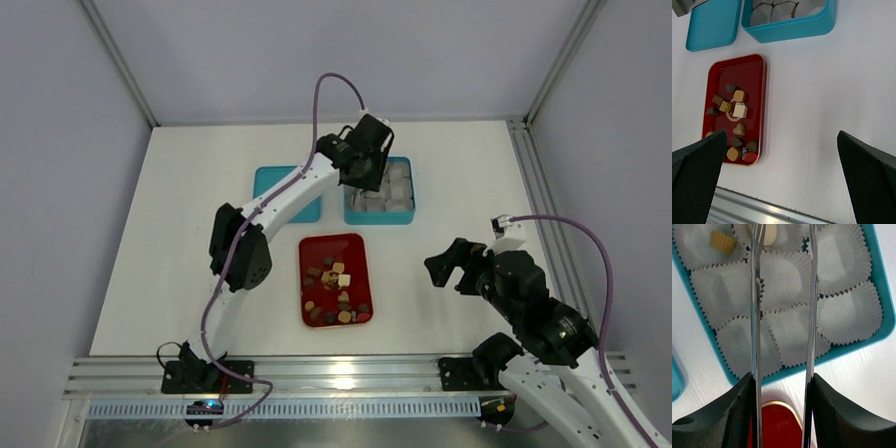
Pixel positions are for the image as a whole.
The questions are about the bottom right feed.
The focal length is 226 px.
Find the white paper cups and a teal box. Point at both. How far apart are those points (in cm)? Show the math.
White paper cups: pixel (844, 252), depth ≈ 24.8 cm
Teal box: pixel (884, 298), depth ≈ 23.6 cm
Offset in the image plane ≈ 6.7 cm
Depth offset = 24.8 − 23.6 = 1.2 cm
Straight-line distance = √(offset in the image plane² + depth offset²) = √(6.7² + 1.2²) = 6.8 cm
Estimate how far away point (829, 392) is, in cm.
10.8
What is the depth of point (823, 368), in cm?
29.1
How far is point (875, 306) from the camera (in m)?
0.25
